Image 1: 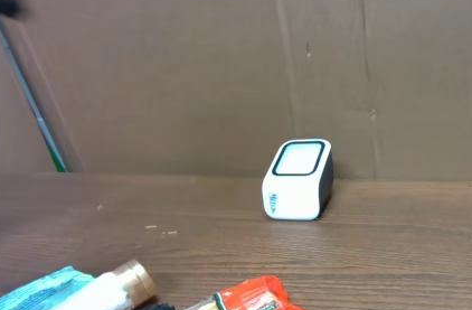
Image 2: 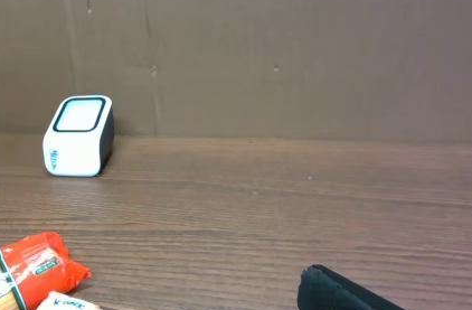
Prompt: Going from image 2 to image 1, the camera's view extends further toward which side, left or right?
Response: left

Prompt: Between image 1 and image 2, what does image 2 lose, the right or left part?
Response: left

